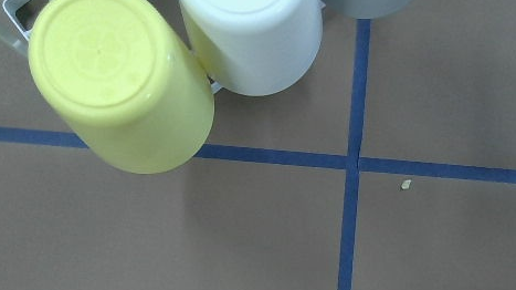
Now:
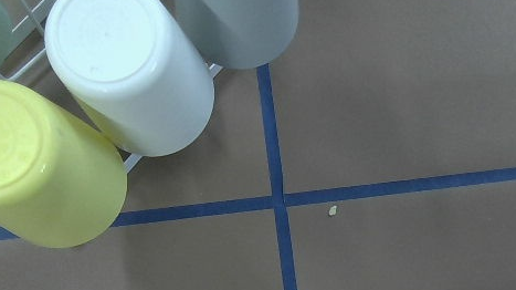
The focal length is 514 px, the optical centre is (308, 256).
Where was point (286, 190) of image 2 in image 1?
[362, 154]
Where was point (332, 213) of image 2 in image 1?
[404, 186]
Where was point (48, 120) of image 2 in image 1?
[163, 41]
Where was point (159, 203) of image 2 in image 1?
[231, 140]
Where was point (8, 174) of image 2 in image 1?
[112, 93]
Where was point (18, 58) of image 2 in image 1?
out of view
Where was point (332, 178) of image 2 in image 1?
[412, 150]
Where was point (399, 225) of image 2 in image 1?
[470, 213]
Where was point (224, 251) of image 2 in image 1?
[288, 204]
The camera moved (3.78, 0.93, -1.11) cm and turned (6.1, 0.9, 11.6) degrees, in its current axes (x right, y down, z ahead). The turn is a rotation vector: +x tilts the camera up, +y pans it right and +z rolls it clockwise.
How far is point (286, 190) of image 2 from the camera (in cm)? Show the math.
Same point in image 1: (362, 154)
Lens distortion: small
Corrected for the turn = (362, 154) rotated by (-6.1, -0.9, -11.6) degrees = (337, 202)
Disparity in x = 337 - 286 = 51 px
Pixels from centre = 337 - 308 = 29 px
Depth = (focal length × move right - pixels from centre × move ahead) / disparity = (514 × 3.78 - 29 × (-1.11)) / 51 = (1942.92 - (-32.19)) / 51 = 1975.11 / 51 = 38.7 cm
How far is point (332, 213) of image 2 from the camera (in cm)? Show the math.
Same point in image 1: (404, 186)
Lens distortion: small
Corrected for the turn = (404, 186) rotated by (-6.1, -0.9, -11.6) degrees = (384, 224)
Disparity in x = 384 - 332 = 52 px
Pixels from centre = 384 - 308 = 76 px
Depth = (focal length × move right - pixels from centre × move ahead) / disparity = (514 × 3.78 - 76 × (-1.11)) / 52 = (1942.92 - (-84.36)) / 52 = 2027.28 / 52 = 39.0 cm
